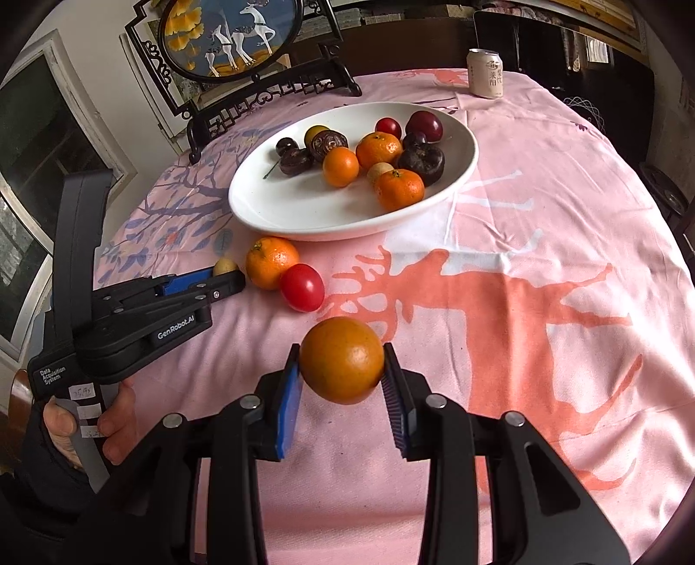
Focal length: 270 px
Question: Cutting a taut straight cable from the camera to each object, which object, the tan fruit at 225,266 or the orange fruit at 341,366, gets the shorter cable?
Answer: The orange fruit.

Question: From the viewpoint of someone facing the lens, which side is the tan fruit at 225,266 on when compared to the orange fruit at 341,366, right or left?
Answer: Right.

Question: If the tan fruit at 225,266 were shoved straight away from the orange fruit at 341,366, which way would it slide in the camera's view, right or left?
Answer: Left.

Question: If the orange fruit at 341,366 and the tan fruit at 225,266 were slid sideways until both sat on one line of sight from the camera, which would be hidden behind the other, the orange fruit at 341,366 or the tan fruit at 225,266?
Answer: The tan fruit.

